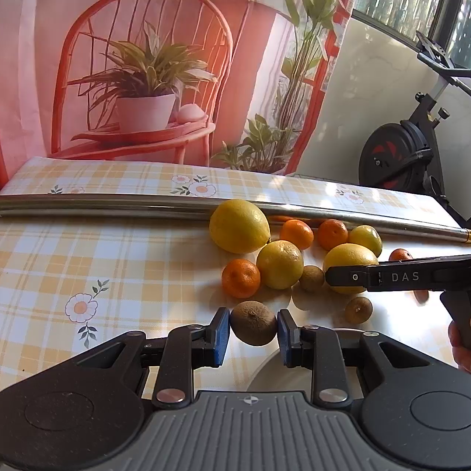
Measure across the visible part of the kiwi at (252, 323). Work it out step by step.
Real span: about 2.3 cm
Edges: (238, 338), (268, 308)
Apparent span = sqrt((268 - 238)^2 + (338 - 308)^2) = 42 px
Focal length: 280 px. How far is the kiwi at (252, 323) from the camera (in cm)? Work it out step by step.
Distance = focal length * real span / apparent span = 280 * 2.3 / 42 = 15.3 cm
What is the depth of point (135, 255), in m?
0.262
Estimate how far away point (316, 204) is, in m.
0.416
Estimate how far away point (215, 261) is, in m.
0.282
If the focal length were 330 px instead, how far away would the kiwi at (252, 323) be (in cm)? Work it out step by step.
Distance = focal length * real span / apparent span = 330 * 2.3 / 42 = 18.1 cm
